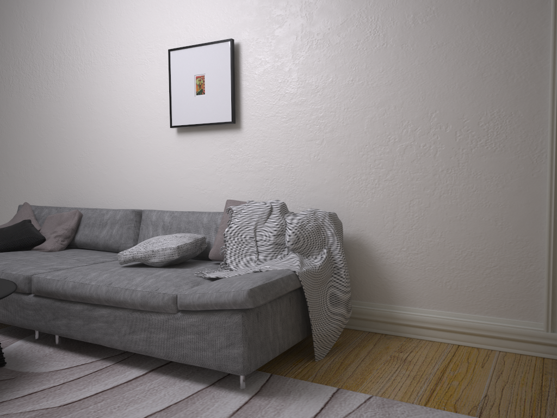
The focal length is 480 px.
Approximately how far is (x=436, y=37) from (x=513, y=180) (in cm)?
91

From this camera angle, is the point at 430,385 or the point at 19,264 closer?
the point at 430,385

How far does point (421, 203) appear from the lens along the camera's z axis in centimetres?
282

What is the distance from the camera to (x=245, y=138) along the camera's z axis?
337 cm

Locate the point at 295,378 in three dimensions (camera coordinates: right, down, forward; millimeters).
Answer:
(-10, 813, 2319)

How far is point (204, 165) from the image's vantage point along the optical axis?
355cm

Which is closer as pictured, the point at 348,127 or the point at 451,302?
the point at 451,302

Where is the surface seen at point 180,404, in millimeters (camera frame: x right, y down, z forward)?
(-496, 825, 2038)

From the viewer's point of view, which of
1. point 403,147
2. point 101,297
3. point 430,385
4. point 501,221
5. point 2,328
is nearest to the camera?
point 430,385

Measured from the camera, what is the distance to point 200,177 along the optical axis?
358cm

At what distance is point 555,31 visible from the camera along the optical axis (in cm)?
242

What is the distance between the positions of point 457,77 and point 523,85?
34 cm

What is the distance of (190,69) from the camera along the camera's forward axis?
3477mm

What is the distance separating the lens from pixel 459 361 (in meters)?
2.51

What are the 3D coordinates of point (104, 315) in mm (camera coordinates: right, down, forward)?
(-987, 544, 2464)

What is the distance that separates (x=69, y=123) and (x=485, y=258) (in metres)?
3.56

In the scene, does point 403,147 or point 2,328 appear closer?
point 403,147

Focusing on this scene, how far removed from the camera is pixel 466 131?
268 centimetres

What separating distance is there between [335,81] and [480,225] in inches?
48.5

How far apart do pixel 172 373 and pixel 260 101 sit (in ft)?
6.02

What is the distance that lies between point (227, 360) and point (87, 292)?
897 mm

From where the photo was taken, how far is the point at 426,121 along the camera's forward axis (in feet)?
9.11

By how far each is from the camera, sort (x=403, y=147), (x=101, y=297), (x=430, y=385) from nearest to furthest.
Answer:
(x=430, y=385) < (x=101, y=297) < (x=403, y=147)
